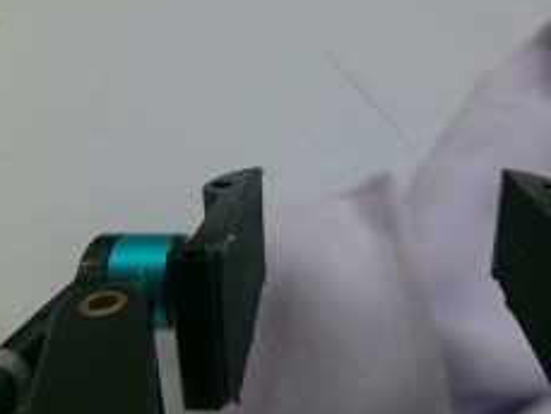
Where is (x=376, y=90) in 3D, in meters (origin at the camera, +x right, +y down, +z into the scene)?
(0.040, -0.046, 0.201)

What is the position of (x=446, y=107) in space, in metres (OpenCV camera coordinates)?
(0.069, -0.040, 0.202)

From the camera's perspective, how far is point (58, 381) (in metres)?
0.06

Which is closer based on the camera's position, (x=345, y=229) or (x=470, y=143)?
(x=345, y=229)

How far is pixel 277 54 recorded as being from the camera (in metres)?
0.20

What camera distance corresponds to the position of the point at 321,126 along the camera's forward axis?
186 mm

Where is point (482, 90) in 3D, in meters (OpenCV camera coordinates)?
(0.087, -0.049, 0.210)

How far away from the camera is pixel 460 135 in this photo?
193mm

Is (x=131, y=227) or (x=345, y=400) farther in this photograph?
(x=131, y=227)

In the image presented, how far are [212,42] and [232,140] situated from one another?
0.05m

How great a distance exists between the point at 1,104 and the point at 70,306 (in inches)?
5.00

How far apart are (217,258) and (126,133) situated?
0.11 m

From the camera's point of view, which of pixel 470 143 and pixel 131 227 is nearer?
pixel 131 227

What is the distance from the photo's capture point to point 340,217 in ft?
0.53

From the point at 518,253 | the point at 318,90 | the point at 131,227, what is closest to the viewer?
the point at 518,253

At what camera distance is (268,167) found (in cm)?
17.3

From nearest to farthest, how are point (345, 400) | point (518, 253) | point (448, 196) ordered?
point (518, 253) < point (345, 400) < point (448, 196)

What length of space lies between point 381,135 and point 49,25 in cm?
12.7

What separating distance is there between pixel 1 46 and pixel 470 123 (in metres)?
0.17

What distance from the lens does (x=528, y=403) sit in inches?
5.53

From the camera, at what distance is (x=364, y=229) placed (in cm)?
15.8

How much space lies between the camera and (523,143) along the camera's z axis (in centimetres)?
19.4
